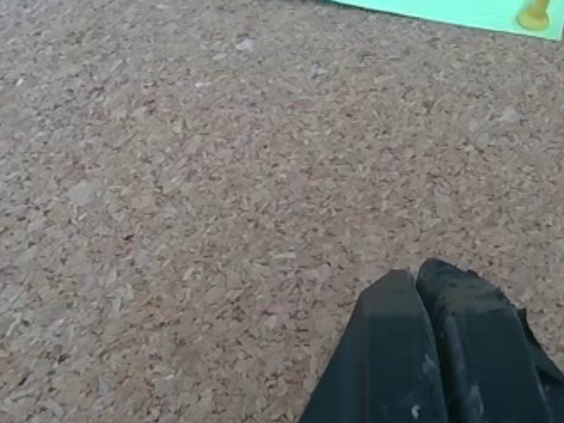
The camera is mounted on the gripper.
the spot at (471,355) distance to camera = 7.0 centimeters
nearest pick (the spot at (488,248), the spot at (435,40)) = the spot at (488,248)
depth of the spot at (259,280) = 10.8 centimeters
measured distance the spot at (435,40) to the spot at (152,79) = 6.4 centimeters
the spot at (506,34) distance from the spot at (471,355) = 10.7 centimeters
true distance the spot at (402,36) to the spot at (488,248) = 6.4 centimeters
